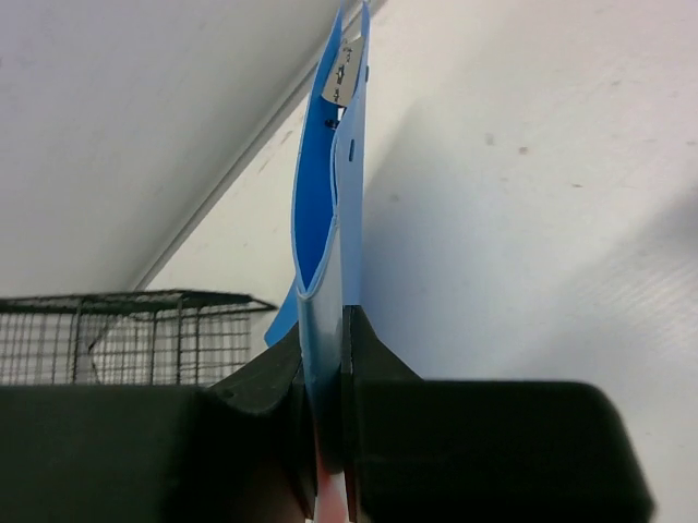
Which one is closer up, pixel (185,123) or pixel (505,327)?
Closer: pixel (505,327)
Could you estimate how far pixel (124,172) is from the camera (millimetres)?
477 mm from the camera.
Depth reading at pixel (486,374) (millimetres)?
Somewhere near 305 mm.
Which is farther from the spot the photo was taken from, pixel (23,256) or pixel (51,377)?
Pixel (51,377) is more distant.
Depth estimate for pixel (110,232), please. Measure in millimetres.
530 mm.
